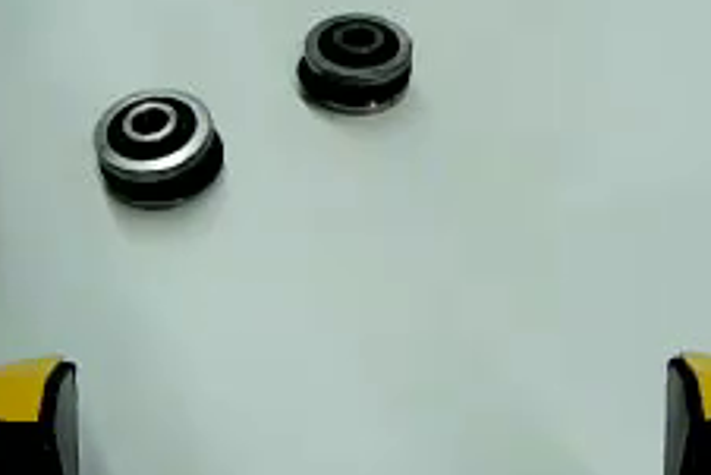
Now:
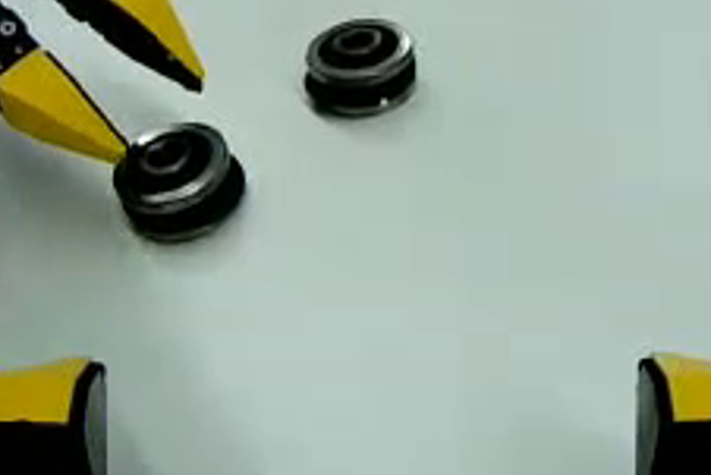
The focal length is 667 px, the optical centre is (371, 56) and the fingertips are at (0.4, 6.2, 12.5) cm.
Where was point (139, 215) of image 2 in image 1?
[115, 178]
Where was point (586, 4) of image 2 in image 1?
[591, 39]
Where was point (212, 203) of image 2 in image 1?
[190, 178]
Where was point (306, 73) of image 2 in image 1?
[301, 60]
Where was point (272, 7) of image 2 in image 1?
out of view
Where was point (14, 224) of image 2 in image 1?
out of view
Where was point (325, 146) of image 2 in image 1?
[311, 137]
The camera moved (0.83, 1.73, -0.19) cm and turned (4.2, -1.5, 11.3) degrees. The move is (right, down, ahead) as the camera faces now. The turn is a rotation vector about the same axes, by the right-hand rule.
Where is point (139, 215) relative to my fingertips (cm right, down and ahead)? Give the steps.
In image 1: (115, 178)
Lens distortion: large, but it has little effect on this depth
Corrected for the turn = (115, 178) rotated by (-4.2, 1.5, -11.3) degrees = (164, 275)
Disparity in y = 275 − 215 = 60 px
Pixels from centre = 275 − 56 = 219 px
Depth = (focal length × move down − pixels from centre × move ahead) ÷ disparity = (667 × 1.73 − 219 × (-0.19)) ÷ 60 = (1153.91 − (-41.61)) ÷ 60 = 1195.52 ÷ 60 = 19.9 cm
Right of the camera ≈ -7.3 cm
Down from the camera ≈ 5.0 cm
Offset = (right, down, depth) − fingertips = (-7.3, 5.0, 19.9) − (0.4, 6.2, 12.5) = (-7.7, -1.2, 7.4) cm
Would closing now pinch that exact spot? no
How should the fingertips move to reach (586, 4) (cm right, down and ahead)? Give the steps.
In image 1: (591, 39)
Lens distortion: small
Corrected for the turn = (591, 39) rotated by (-4.2, 1.5, -11.3) degrees = (607, 43)
Disparity in y = 43 − 4 = 39 px
Pixels from centre = 43 − 56 = -13 px
Depth = (focal length × move down − pixels from centre × move ahead) ÷ disparity = (667 × 1.73 − (-13) × (-0.19)) ÷ 39 = (1153.91 − 2.47) ÷ 39 = 1151.44 ÷ 39 = 29.5 cm
Right of the camera ≈ 9.9 cm
Down from the camera ≈ -2.4 cm
Offset = (right, down, depth) − fingertips = (9.9, -2.4, 29.5) − (0.4, 6.2, 12.5) = (9.5, -8.6, 17.0) cm
Would closing now pinch that exact spot? no
